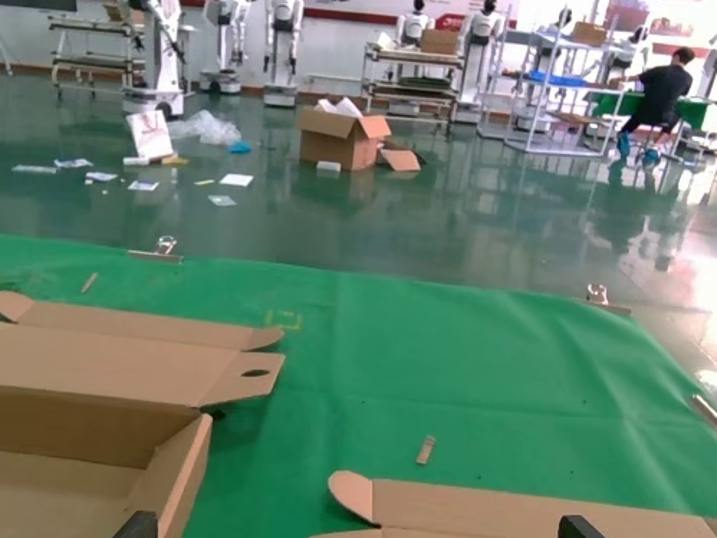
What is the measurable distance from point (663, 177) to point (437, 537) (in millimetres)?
5536

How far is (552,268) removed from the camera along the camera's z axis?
3.062 m

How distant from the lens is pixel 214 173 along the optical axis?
370.8 cm

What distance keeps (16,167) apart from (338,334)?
137.03 inches

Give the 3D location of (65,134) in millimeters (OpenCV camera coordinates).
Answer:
(-2166, -994, 4045)

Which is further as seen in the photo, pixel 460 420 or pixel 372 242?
pixel 372 242

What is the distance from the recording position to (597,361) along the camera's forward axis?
0.607 meters

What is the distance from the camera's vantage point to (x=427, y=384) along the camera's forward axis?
0.531m

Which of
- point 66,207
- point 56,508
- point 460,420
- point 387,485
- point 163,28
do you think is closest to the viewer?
point 56,508

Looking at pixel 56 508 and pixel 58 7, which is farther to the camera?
pixel 58 7

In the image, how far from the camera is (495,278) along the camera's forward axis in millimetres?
2846

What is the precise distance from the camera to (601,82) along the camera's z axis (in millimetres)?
5347

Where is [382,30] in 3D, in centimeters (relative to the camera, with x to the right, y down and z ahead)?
(24.7, -248.7, 598.1)

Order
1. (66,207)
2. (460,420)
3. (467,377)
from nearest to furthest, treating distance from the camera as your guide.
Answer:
(460,420) → (467,377) → (66,207)

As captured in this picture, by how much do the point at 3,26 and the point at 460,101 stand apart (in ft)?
15.441

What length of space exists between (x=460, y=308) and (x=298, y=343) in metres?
0.222

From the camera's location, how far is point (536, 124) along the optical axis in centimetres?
561.3

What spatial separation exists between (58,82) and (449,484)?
6.359 metres

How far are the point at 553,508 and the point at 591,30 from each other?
5690mm

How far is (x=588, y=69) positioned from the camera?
17.833 ft

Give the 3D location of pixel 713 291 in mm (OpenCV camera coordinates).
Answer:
(1882, 121, 3080)

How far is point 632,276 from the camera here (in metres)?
3.117

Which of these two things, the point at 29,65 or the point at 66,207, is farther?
the point at 29,65
